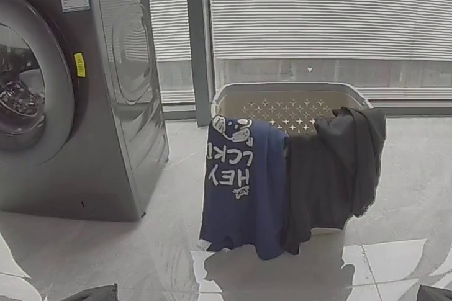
- Please compute the straight-line distance between the washing machine at (32,7) and the blue garment at (243,169). Use centimeters.
- From the washing machine at (32,7) to the blue garment at (243,169) it is 57.4 centimetres.
- I'm wondering whether the blue garment at (243,169) is less wide than 10 centimetres.
- no
- Which sits in front relative to the camera, the blue garment at (243,169) or the basket at (293,106)?
- When the blue garment at (243,169) and the basket at (293,106) are compared by distance to the camera, the closer is the blue garment.
- Find the depth of the washing machine at (32,7). Use centimeters.
- The distance between the lens and the washing machine at (32,7) is 57.0 centimetres.
